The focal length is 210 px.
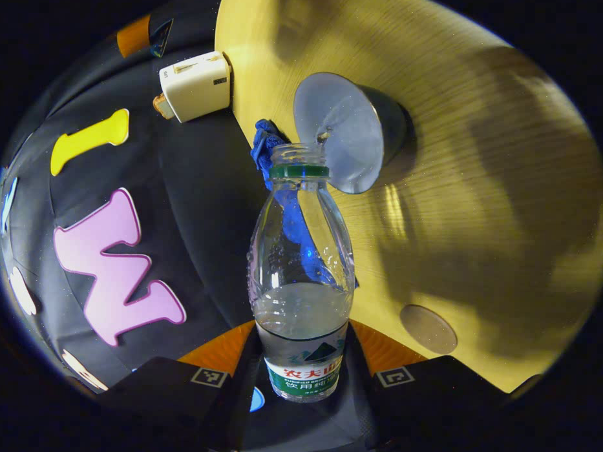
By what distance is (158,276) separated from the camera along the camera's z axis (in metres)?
0.323

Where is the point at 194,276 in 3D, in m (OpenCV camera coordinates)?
(-0.209, 0.110, 0.354)

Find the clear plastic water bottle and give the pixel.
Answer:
[301,277]

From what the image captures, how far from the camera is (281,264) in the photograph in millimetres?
91

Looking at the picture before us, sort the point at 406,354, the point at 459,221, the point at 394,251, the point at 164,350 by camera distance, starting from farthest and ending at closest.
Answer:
the point at 164,350 > the point at 394,251 > the point at 459,221 > the point at 406,354

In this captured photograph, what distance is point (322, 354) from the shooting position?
9.3cm

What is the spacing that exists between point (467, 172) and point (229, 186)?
410 millimetres

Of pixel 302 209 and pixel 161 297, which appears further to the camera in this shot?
pixel 161 297

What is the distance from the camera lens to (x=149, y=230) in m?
0.329

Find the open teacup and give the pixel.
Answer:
(349,139)

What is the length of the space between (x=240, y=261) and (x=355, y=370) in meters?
0.354

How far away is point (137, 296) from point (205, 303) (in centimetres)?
15.3

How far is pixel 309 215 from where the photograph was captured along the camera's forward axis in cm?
9.2

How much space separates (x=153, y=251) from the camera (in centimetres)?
32.6

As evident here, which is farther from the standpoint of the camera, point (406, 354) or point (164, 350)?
point (164, 350)

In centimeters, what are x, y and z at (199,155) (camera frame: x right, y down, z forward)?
(-21.0, -16.7, 36.8)

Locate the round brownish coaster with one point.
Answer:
[428,329]

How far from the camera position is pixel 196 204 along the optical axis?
0.375 metres

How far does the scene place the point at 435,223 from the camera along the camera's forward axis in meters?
0.118

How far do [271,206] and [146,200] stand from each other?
0.387 meters
